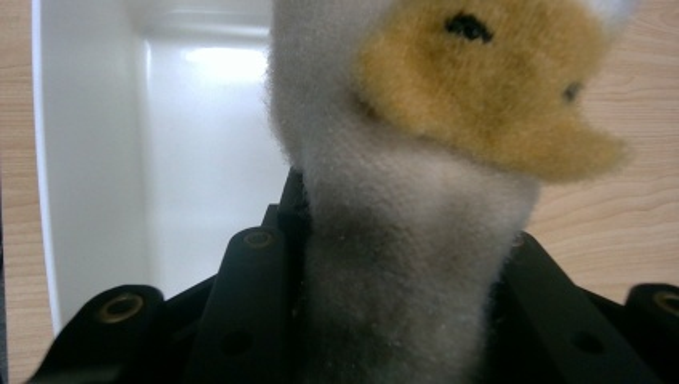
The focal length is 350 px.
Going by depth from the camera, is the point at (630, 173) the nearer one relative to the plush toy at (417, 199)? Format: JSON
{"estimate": false}
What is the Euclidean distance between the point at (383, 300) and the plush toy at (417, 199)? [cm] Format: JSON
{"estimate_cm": 1.9}
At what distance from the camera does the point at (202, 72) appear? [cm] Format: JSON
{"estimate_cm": 24.4}
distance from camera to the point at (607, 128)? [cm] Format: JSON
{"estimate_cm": 32.5}
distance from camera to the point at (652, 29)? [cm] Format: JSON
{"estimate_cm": 33.8}
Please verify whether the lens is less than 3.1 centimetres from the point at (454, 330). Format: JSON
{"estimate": false}
